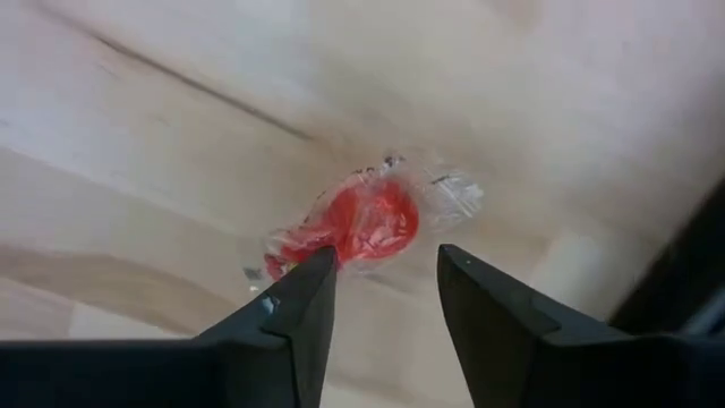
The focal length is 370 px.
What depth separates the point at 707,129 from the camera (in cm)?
11.1

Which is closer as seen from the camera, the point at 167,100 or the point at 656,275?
the point at 167,100

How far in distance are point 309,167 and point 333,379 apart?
0.288ft

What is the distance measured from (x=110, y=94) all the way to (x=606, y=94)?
144mm

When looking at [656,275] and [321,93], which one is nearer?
[321,93]

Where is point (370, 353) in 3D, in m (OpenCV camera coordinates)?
(0.004, 0.059, 0.142)

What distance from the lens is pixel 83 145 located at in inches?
4.35

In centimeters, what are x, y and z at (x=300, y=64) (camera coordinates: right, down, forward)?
(-1.6, -3.8, 10.3)

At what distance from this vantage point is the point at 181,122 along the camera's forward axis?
0.108 metres

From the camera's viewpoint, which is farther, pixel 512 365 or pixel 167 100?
pixel 167 100

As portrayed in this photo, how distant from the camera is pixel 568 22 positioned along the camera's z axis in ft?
0.327

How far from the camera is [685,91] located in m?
0.107

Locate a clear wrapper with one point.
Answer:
(363, 221)

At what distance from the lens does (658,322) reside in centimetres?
12.4

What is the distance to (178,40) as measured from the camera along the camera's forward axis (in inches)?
3.95

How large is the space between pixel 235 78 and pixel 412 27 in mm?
51

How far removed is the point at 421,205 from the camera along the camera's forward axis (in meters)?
0.117

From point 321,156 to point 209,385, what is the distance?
84mm
